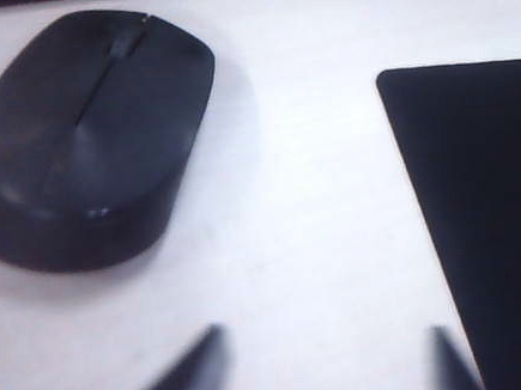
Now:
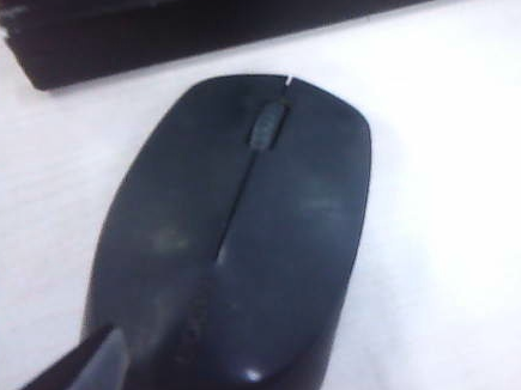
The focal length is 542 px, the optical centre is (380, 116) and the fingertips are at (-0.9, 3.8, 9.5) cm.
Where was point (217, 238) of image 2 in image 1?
[78, 112]
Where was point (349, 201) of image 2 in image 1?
[190, 101]
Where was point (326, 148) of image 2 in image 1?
[174, 64]
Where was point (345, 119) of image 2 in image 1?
[192, 46]
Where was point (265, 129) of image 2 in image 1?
[122, 44]
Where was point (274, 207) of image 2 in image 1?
[127, 97]
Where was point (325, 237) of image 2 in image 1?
[168, 123]
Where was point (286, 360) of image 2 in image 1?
[133, 197]
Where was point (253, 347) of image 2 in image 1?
[105, 187]
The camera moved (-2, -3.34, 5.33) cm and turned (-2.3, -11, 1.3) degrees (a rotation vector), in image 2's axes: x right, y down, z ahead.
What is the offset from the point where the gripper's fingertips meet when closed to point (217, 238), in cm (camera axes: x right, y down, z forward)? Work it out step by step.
Same point in image 1: (78, 112)
Lens distortion: small
With the camera's turn undone = (78, 112) rotated by (2.3, 11, -1.3) degrees = (202, 97)
Disparity in y = 97 - 238 = -141 px
Pixels from centre = 97 - 116 = -19 px
Depth = (focal length × move down - pixels from centre × move ahead) / disparity = (542 × (-3.34) - (-19) × 5.33) / (-141) = (-1810.28 - (-101.27)) / (-141) = -1709.01 / (-141) = 12.1 cm
Right of the camera = (x - centre x) × depth / focal length = (217 - 380) × 12.1 / 542 = -3.6 cm
Down from the camera = (y - centre y) × depth / focal length = (238 - 116) × 12.1 / 542 = 2.7 cm
From the fingertips = (right, down, depth) - fingertips = (-3.6, 2.7, 12.1) - (-0.9, 3.8, 9.5) = (-2.7, -1.1, 2.6) cm
Between the fingers? no
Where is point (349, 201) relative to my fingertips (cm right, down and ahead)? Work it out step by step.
Same point in image 1: (190, 101)
Lens distortion: small
With the camera's turn undone = (190, 101) rotated by (2.3, 11, -1.3) degrees = (300, 83)
Disparity in y = 83 - 201 = -118 px
Pixels from centre = 83 - 116 = -33 px
Depth = (focal length × move down - pixels from centre × move ahead) / disparity = (542 × (-3.34) - (-33) × 5.33) / (-118) = (-1810.28 - (-175.89)) / (-118) = -1634.39 / (-118) = 13.9 cm
Right of the camera = (x - centre x) × depth / focal length = (349 - 380) × 13.9 / 542 = -0.8 cm
Down from the camera = (y - centre y) × depth / focal length = (201 - 116) × 13.9 / 542 = 2.2 cm
From the fingertips = (right, down, depth) - fingertips = (-0.8, 2.2, 13.9) - (-0.9, 3.8, 9.5) = (0.1, -1.6, 4.4) cm
Between the fingers? no
